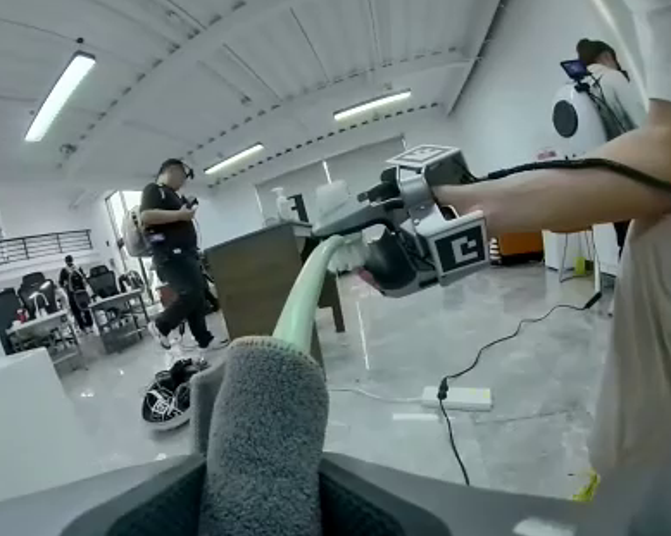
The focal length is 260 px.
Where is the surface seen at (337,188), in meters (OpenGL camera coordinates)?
(0.004, 0.099, -0.336)

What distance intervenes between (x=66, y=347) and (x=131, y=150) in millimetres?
3064

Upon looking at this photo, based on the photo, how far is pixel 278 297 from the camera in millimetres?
1160

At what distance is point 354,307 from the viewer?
253.0 cm

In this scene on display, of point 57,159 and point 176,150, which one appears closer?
point 57,159

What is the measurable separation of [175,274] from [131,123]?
99.05 inches

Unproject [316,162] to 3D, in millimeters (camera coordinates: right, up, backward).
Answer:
(-326, 2213, -5538)

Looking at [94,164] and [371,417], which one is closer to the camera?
[371,417]

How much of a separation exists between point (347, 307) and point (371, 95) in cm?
375.3

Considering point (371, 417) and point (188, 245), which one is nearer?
point (371, 417)

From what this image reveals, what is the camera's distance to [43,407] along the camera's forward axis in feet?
0.91

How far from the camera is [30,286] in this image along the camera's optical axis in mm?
1844

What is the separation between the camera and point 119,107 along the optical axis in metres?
2.10

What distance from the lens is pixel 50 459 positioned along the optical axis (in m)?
0.24

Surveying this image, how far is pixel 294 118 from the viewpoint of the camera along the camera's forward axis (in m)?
4.21

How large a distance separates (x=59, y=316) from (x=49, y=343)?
0.45 metres

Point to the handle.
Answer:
[297, 302]

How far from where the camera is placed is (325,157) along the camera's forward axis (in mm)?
5453
